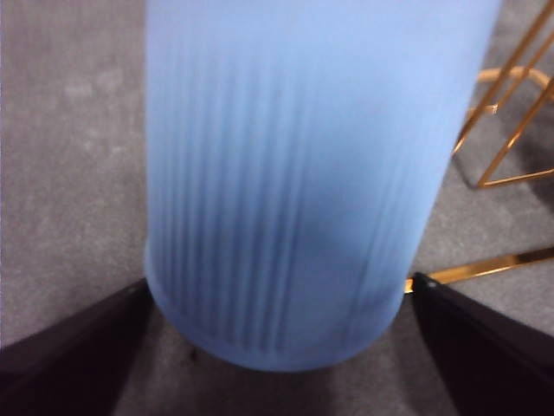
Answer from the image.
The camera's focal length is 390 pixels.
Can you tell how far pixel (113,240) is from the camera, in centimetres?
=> 17.1 centimetres, roughly.
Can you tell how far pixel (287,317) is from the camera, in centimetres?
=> 8.6 centimetres, roughly.
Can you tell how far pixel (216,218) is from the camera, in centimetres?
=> 7.8 centimetres, roughly.
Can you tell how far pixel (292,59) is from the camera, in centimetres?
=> 6.3 centimetres, roughly.
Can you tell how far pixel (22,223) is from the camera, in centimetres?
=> 17.5 centimetres, roughly.
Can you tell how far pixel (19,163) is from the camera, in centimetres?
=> 19.4 centimetres, roughly.
